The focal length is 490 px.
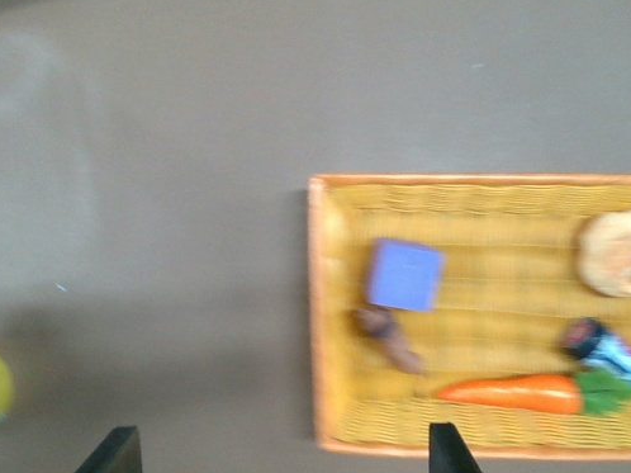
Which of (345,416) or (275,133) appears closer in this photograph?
(345,416)

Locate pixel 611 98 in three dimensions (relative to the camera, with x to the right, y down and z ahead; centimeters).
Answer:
(33.0, -15.4, 54.4)

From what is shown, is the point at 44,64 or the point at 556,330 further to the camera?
the point at 44,64

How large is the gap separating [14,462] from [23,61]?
476 millimetres

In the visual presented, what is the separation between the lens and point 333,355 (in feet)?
1.661

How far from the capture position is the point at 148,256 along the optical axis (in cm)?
57.0

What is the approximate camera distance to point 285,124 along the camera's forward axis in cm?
56.2

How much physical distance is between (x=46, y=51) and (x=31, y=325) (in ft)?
1.056

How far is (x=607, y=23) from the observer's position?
0.545 meters

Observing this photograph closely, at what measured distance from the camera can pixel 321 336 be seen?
48.9 cm

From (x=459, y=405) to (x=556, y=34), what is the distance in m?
0.427

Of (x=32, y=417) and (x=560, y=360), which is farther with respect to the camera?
(x=32, y=417)

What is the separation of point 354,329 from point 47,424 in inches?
15.10

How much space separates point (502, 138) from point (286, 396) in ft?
1.249

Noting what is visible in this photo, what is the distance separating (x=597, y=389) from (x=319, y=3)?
0.519 metres

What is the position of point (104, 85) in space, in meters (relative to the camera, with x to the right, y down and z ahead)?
(-0.245, -0.175, 0.574)

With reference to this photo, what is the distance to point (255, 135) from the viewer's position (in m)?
0.564

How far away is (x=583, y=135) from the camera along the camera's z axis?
0.545 m

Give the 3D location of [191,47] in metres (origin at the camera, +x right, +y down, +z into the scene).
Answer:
(-0.142, -0.216, 0.569)

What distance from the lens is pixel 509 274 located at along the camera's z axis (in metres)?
0.544

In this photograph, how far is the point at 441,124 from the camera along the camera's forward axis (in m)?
0.554
